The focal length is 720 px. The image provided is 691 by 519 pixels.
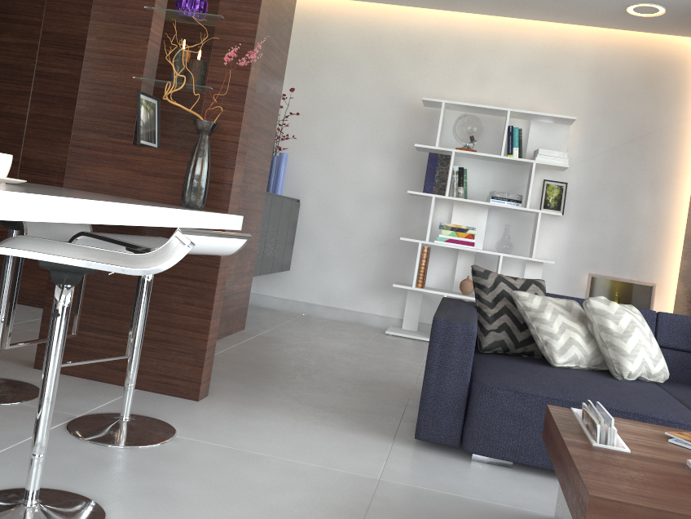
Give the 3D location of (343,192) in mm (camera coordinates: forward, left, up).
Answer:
(5819, 16, 540)

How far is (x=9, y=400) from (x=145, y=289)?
0.65 m

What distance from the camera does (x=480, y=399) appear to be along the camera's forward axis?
267 cm

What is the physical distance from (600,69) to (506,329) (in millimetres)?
3067

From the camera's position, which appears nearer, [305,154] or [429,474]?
[429,474]

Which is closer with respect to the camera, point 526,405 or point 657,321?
point 526,405

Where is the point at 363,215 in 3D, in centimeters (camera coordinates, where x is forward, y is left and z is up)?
(580, -14, 36)

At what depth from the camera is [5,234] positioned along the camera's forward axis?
4.44 m

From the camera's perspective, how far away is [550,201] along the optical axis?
5509 mm

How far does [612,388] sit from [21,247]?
2.24 metres

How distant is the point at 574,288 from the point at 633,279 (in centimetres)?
45

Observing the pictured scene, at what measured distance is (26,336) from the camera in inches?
142

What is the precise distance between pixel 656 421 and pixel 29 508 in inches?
79.0

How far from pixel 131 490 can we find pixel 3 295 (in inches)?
40.9

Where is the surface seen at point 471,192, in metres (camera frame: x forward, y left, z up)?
(5.64, -0.99, 0.53)

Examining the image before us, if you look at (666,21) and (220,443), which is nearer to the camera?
(220,443)

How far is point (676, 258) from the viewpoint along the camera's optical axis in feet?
17.7

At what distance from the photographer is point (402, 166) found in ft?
18.8

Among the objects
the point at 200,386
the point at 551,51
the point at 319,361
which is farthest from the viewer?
the point at 551,51

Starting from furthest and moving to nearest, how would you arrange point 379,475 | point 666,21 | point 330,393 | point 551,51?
point 551,51, point 666,21, point 330,393, point 379,475

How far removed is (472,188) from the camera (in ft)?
18.5

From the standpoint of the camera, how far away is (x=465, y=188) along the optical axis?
5.44m

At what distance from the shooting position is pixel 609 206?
5471mm
